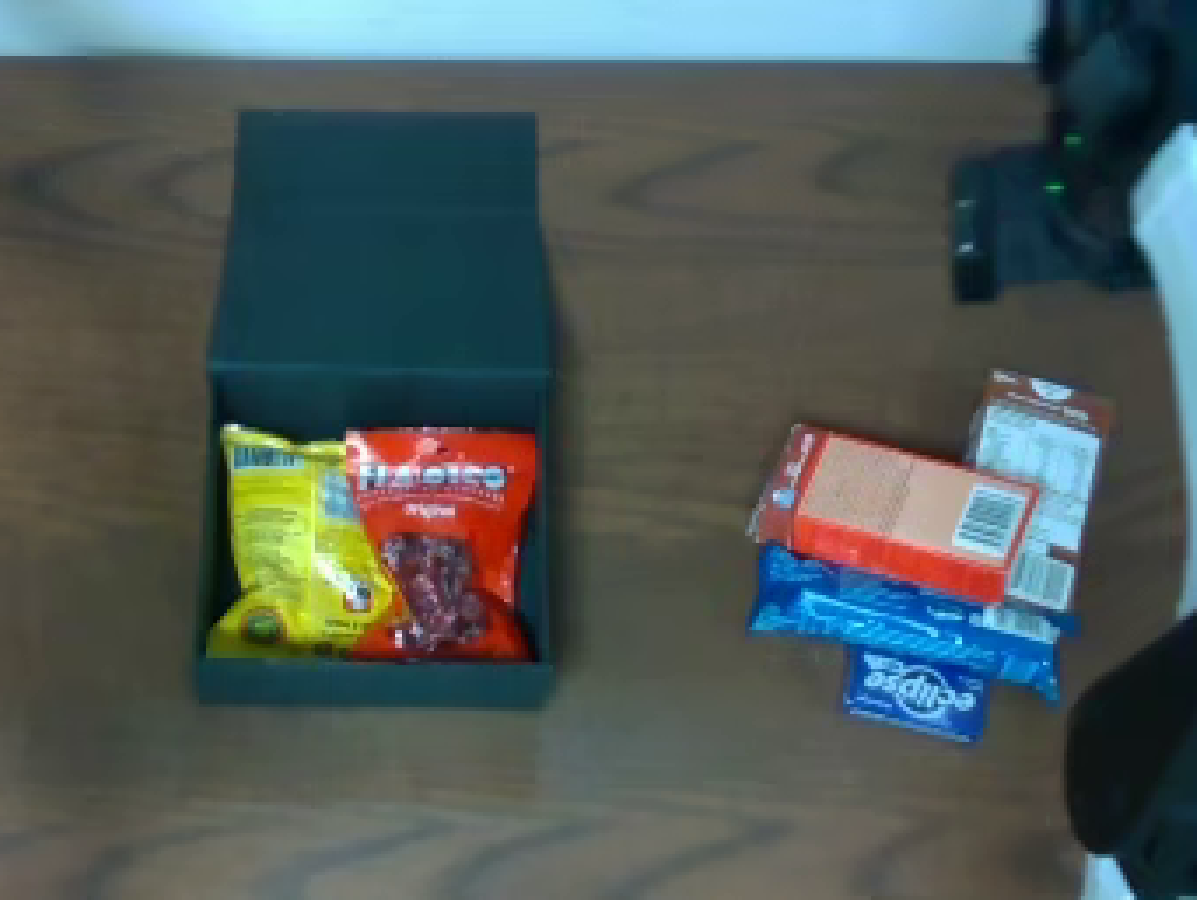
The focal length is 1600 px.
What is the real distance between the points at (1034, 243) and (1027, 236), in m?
0.005
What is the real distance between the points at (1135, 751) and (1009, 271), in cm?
29.8
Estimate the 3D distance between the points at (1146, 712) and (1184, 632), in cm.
3.6
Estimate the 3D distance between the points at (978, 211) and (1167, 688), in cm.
33.8
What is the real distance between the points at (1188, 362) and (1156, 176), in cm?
6.9
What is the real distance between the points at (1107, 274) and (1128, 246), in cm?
3.8
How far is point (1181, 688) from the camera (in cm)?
50.3
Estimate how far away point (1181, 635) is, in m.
0.50
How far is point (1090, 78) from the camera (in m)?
0.59
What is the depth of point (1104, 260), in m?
0.72
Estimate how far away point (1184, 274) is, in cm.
55.9
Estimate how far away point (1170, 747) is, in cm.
50.8
